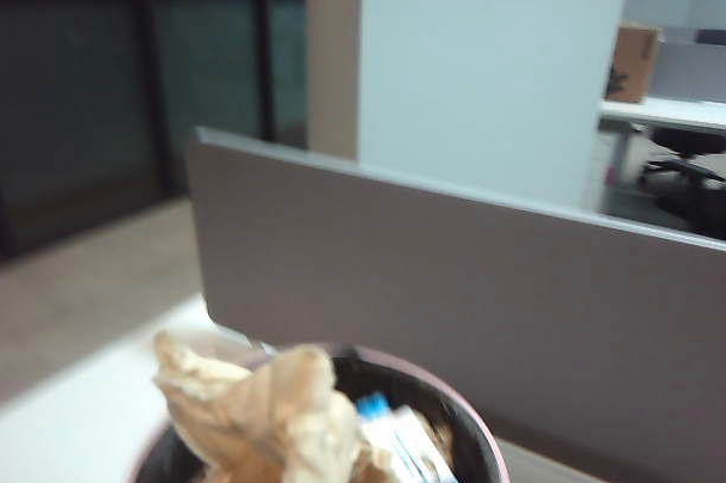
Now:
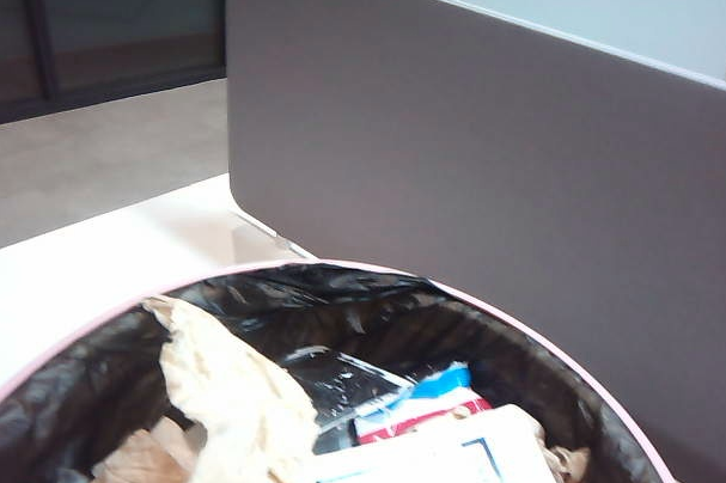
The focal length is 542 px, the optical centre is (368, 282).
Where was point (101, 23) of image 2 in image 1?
[49, 178]
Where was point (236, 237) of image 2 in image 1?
[218, 351]
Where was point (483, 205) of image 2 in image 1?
[397, 295]
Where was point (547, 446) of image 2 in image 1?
[433, 431]
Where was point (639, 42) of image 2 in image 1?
[519, 128]
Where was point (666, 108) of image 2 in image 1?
[486, 222]
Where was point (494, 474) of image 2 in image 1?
[402, 447]
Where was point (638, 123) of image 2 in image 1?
[473, 233]
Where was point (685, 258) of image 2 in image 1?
[525, 309]
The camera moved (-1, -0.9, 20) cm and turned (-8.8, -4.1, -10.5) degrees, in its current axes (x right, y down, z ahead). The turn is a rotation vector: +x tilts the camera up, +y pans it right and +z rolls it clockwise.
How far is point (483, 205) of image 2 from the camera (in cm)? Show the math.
Match in image 1: (397, 295)
Lens distortion: small
Corrected for the turn = (397, 295) rotated by (8.8, 4.1, 10.5) degrees = (441, 220)
Shift in x = 441 - 483 = -42 px
Pixels from centre = 441 - 368 = 73 px
Depth = (focal length * move right - pixels from centre * move ahead) / shift = (542 * (-1) - 73 * 20) / (-42) = (-542 - 1460) / (-42) = -2002 / (-42) = 47.7 cm
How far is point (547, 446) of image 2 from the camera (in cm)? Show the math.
Match in image 1: (433, 431)
Lens distortion: small
Corrected for the turn = (433, 431) rotated by (8.8, 4.1, 10.5) degrees = (450, 358)
Shift in x = 450 - 547 = -97 px
Pixels from centre = 450 - 368 = 82 px
Depth = (focal length * move right - pixels from centre * move ahead) / shift = (542 * (-1) - 82 * 20) / (-97) = (-542 - 1640) / (-97) = -2182 / (-97) = 22.5 cm
